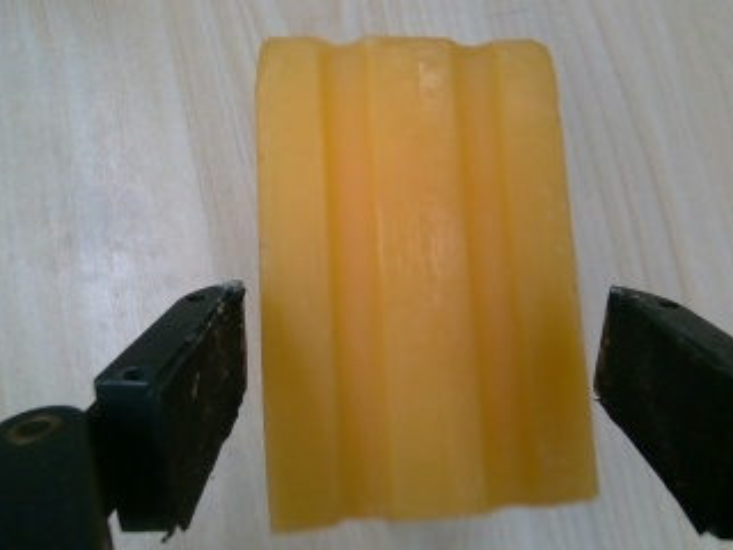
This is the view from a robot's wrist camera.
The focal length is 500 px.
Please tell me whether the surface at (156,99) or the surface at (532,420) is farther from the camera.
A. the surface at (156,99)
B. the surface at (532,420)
A

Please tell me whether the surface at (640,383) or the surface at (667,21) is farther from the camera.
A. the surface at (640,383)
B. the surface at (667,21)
B

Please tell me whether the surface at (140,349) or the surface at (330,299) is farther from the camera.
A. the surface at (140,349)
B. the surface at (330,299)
B

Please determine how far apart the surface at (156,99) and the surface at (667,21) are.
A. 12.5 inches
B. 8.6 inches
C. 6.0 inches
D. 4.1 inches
B

